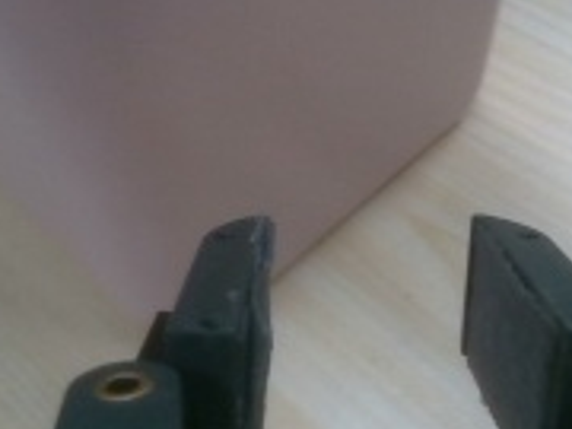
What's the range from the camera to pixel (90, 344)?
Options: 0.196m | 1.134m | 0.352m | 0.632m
0.196m
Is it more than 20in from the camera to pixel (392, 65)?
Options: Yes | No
No
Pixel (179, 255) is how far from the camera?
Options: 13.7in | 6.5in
6.5in
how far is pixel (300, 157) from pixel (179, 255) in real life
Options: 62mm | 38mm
38mm
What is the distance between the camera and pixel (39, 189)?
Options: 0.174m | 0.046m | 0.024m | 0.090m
0.174m
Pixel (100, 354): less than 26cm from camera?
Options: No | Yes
Yes
